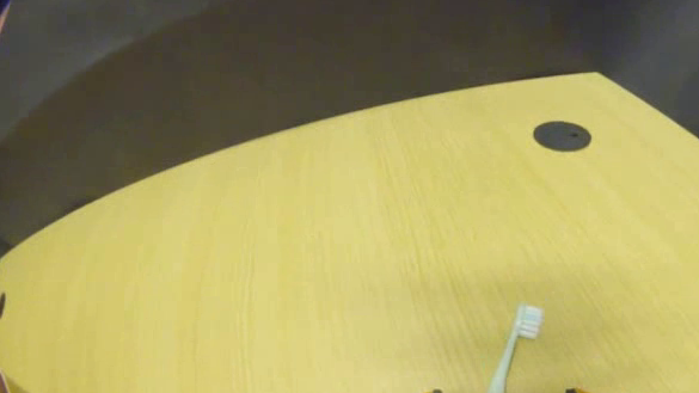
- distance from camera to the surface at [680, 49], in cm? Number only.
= 31.4
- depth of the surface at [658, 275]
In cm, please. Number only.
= 17.5
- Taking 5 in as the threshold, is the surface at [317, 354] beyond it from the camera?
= yes
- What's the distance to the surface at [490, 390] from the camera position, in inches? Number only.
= 6.3
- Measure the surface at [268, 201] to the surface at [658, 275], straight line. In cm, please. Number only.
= 33.1
